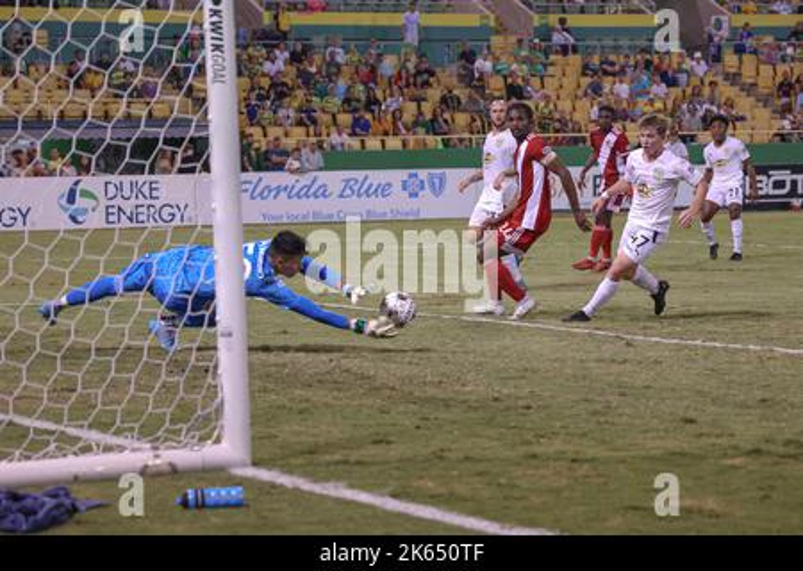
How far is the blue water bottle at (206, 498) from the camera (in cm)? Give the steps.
Endpoints: (176, 498), (245, 495)
Real size ~ 30.8 cm
Size in the image = sqrt((245 - 176)**2 + (498 - 495)**2) = 69 px
Focal length ~ 1610 px
Depth = focal length * real size / size in the image = 1610 * 30.8 / 69 = 718.7 cm
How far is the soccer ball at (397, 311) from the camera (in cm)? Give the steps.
Endpoints: (379, 309), (416, 309)
Real size ~ 28.2 cm
Size in the image = 416 - 379 = 37 px
Depth = focal length * real size / size in the image = 1610 * 28.2 / 37 = 1227.1 cm
